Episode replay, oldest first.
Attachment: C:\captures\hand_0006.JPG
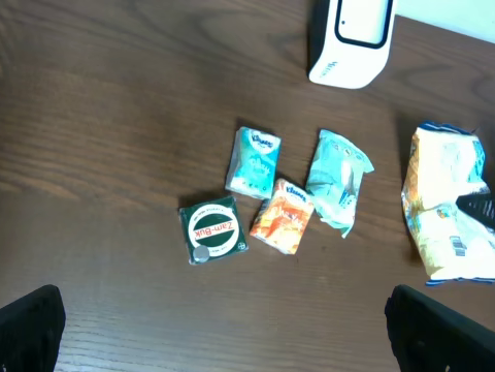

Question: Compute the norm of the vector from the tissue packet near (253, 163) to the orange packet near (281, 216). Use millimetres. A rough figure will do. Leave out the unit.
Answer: 67

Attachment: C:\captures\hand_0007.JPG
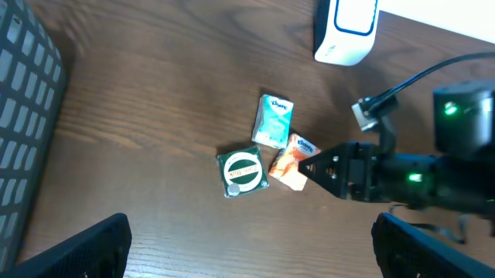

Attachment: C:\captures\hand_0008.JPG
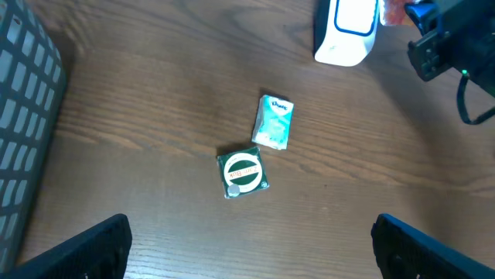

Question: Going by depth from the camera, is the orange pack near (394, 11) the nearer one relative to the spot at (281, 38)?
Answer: yes

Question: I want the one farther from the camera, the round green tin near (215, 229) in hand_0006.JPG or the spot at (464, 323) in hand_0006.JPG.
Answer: round green tin near (215, 229) in hand_0006.JPG

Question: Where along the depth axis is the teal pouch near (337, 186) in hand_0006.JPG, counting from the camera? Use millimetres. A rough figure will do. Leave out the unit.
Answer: 396

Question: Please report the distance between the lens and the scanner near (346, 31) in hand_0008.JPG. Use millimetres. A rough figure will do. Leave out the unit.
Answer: 402

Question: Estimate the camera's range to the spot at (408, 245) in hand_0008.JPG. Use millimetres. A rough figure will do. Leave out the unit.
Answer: 71

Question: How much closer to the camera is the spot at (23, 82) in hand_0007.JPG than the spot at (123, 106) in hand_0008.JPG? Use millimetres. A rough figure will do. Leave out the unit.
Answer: 116

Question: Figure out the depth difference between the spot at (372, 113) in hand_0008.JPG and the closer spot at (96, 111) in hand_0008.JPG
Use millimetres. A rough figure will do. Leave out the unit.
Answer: 105

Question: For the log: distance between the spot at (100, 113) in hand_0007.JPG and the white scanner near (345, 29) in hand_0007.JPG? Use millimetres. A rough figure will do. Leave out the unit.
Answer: 397

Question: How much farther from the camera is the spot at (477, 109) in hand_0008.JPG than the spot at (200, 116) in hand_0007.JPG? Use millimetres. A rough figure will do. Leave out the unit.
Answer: 135

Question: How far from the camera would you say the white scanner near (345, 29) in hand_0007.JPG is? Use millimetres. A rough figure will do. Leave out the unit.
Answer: 402

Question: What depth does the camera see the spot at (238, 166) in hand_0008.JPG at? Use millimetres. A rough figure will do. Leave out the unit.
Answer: 362

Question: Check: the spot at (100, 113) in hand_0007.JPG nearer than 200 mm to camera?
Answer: no

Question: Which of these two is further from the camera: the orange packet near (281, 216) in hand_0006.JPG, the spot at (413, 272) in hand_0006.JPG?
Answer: spot at (413, 272) in hand_0006.JPG

